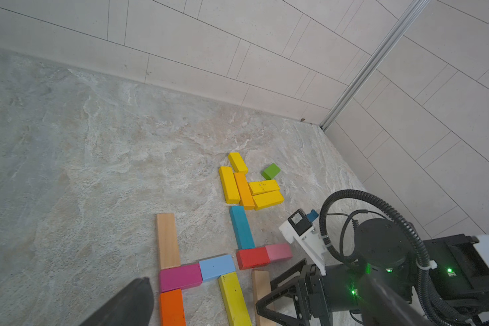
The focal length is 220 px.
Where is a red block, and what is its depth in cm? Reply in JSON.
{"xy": [251, 257], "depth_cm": 40.4}
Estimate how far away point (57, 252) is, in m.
0.283
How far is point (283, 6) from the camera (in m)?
0.630
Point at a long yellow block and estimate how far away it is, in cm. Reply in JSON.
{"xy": [231, 192], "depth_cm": 48.1}
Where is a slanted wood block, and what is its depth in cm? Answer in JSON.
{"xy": [167, 228], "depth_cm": 36.6}
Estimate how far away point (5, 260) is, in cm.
25.8
